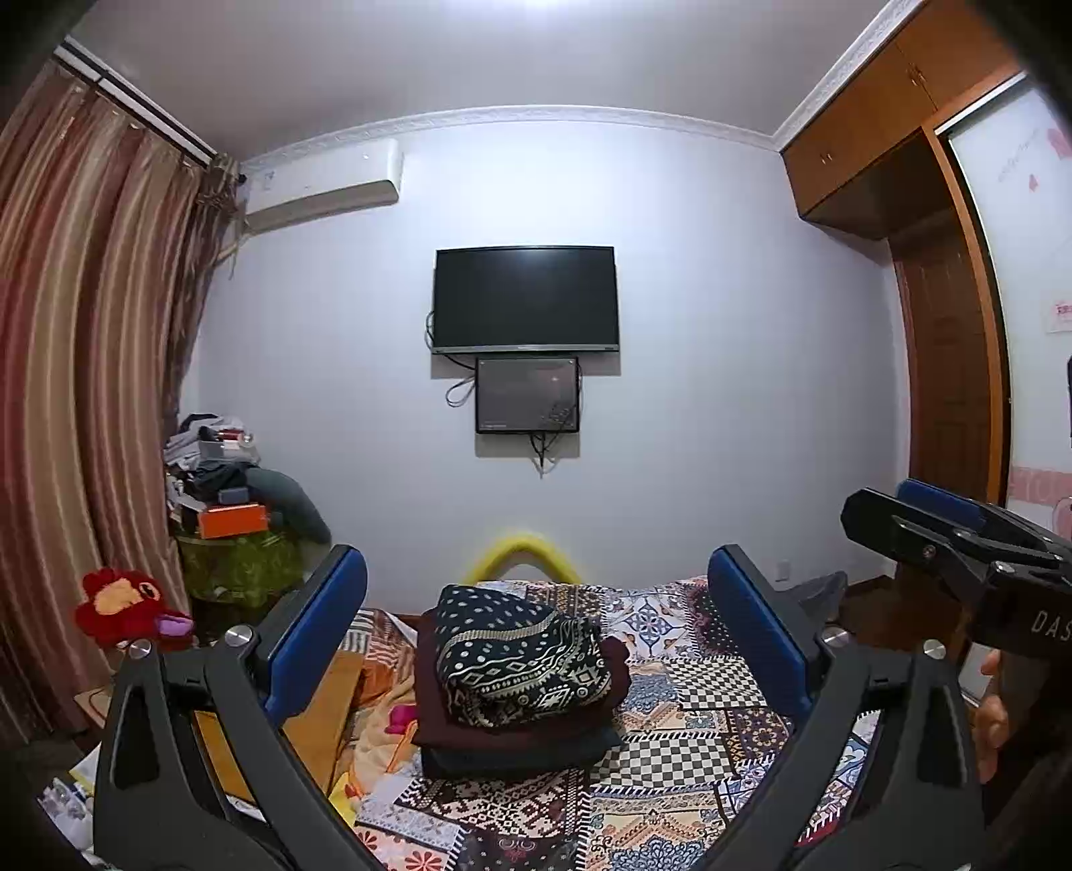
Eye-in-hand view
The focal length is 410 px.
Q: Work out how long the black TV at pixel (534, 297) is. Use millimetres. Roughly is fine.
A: 735
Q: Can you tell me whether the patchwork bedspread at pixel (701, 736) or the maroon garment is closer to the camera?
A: maroon garment
